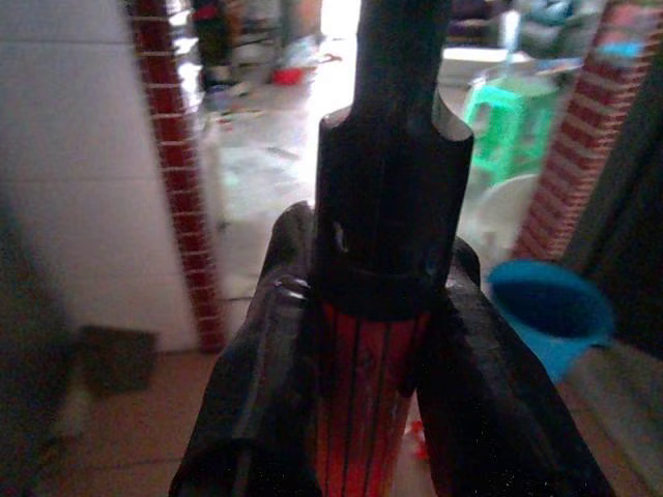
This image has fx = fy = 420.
Query: In terms of distance to the camera, which is greater: the spot at (159,110) or the spot at (215,250)?
Result: The spot at (215,250).
Query: In terms of distance to the camera, which is greater: the spot at (569,94) or the spot at (48,275)?
Result: The spot at (569,94).
Query: So how far away from us is the spot at (147,349) in this picture, in centimeters?
Result: 100.2 cm.
